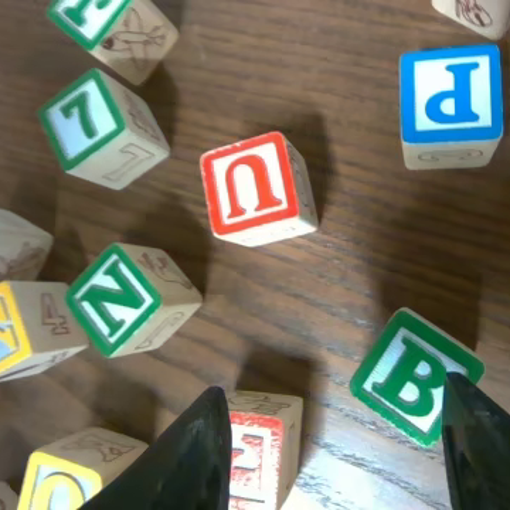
Projected onto the approach axis, the distance from the fingertips to the green block at column 115, row 298 comes to 64 millimetres.
The green block at column 115, row 298 is positioned to the gripper's left.
The distance separating the cube at column 398, row 381 from the fingertips is 45 millimetres.
